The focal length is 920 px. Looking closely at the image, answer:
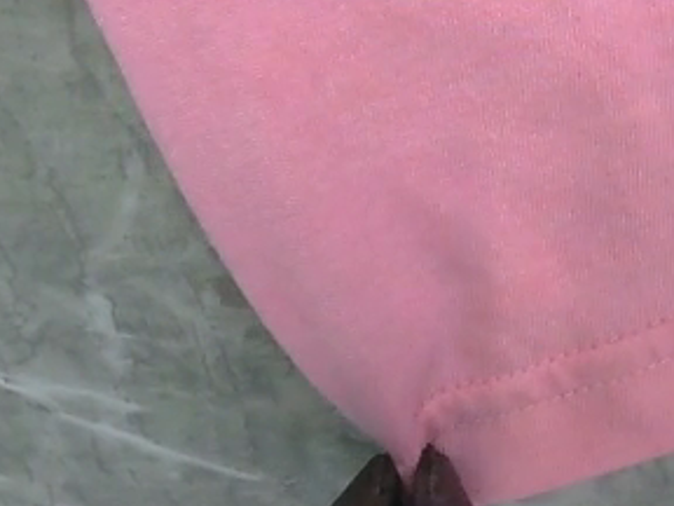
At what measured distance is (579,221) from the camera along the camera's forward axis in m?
0.133

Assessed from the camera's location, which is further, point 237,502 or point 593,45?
point 237,502

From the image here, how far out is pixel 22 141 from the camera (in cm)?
13.1

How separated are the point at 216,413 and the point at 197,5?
0.196ft

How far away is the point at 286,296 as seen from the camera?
0.449 ft

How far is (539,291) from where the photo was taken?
13.6 centimetres

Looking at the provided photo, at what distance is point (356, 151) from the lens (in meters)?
0.130

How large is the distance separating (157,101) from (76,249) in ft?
0.081

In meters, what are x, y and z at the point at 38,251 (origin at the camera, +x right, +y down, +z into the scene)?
(-0.042, 0.000, 0.136)

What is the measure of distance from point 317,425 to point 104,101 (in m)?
0.056

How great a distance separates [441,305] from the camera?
138 millimetres

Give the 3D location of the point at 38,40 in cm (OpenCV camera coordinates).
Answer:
(-3.8, -2.7, 12.6)

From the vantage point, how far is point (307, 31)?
125mm

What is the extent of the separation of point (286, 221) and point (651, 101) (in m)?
0.054

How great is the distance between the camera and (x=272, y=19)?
0.125 metres

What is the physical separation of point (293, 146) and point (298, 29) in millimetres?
15

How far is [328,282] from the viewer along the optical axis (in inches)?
5.37

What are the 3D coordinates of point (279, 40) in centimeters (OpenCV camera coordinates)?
(-0.7, -2.7, 12.5)

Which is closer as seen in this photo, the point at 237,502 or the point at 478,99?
the point at 478,99

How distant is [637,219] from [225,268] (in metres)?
0.060

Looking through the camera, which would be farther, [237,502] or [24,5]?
[237,502]
